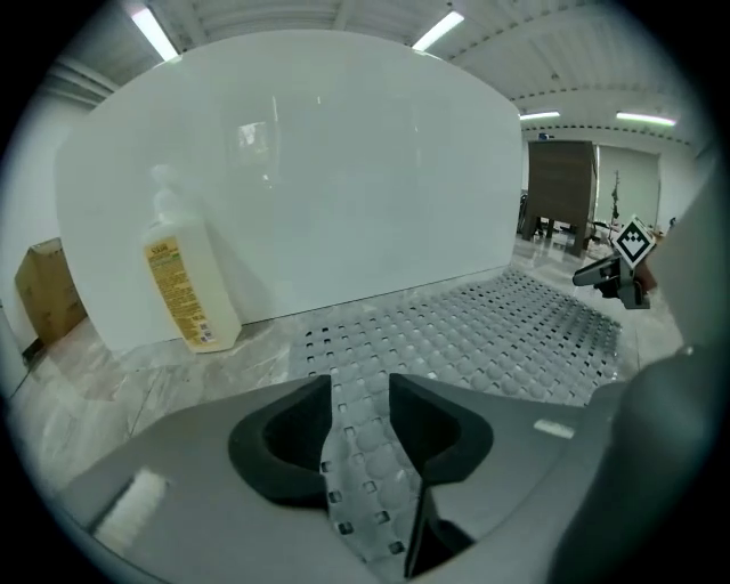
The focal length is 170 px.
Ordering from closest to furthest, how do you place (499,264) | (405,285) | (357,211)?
(357,211) < (405,285) < (499,264)

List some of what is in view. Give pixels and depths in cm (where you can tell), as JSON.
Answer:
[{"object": "mat", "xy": [361, 456]}, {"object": "white bathtub", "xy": [342, 172], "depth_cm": 24.2}, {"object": "yellow-labelled bottle", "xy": [183, 285]}]

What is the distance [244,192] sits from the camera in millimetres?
205

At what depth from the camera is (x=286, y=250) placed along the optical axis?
26.3 cm

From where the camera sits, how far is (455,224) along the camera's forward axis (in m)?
0.354

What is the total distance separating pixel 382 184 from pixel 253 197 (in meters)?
0.210

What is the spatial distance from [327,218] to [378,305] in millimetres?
182

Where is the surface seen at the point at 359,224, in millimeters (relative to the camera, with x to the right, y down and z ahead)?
(-7, -115, 286)

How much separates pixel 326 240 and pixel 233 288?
0.594ft

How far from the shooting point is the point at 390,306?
1.070ft

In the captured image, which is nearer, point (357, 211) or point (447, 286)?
point (357, 211)

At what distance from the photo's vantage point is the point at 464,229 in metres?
0.371

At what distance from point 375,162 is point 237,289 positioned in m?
0.318

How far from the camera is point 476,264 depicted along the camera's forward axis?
43.0 centimetres

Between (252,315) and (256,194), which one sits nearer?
(256,194)

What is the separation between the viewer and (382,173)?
0.262m

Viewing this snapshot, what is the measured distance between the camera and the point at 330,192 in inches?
9.80

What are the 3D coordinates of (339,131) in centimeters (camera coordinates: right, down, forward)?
(-3.9, -25.0, 21.2)
